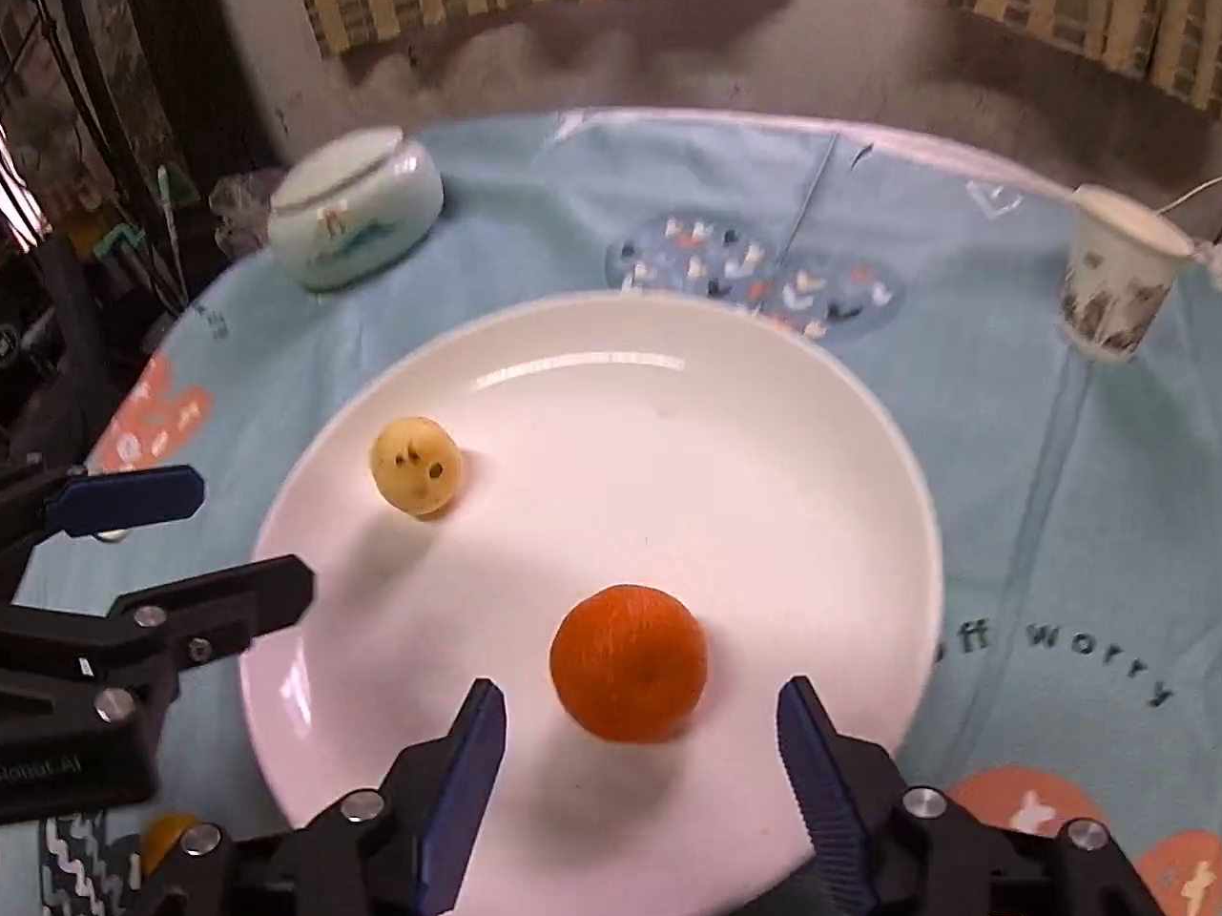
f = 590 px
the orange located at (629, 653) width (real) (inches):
2
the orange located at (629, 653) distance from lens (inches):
6
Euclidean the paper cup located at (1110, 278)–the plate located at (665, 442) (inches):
10
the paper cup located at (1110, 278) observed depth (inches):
8
